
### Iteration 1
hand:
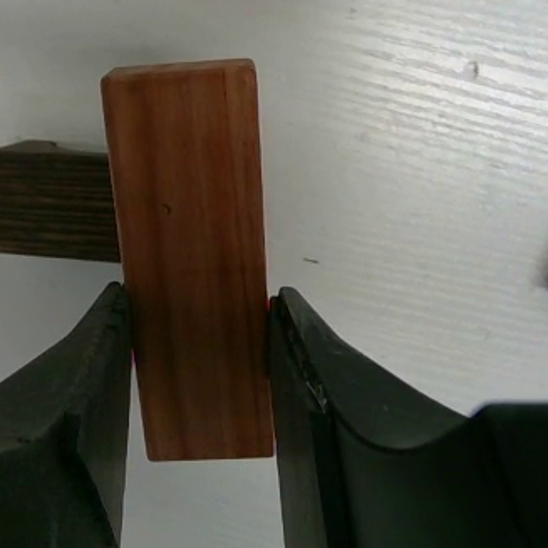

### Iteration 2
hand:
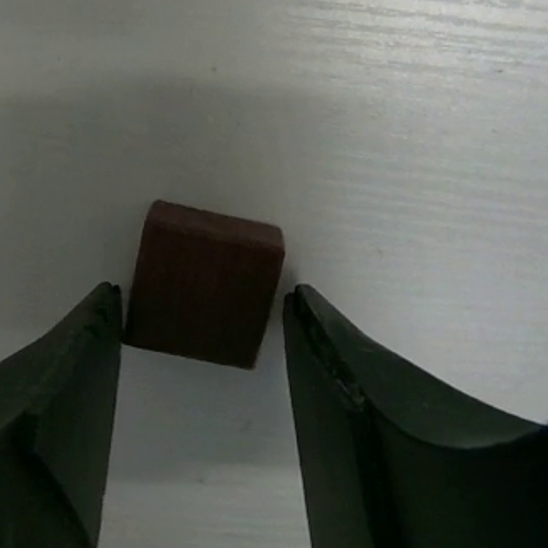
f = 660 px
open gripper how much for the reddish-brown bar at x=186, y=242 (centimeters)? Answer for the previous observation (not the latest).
2.9 cm.
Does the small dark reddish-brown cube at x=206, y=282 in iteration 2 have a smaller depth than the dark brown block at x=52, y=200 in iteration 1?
Yes.
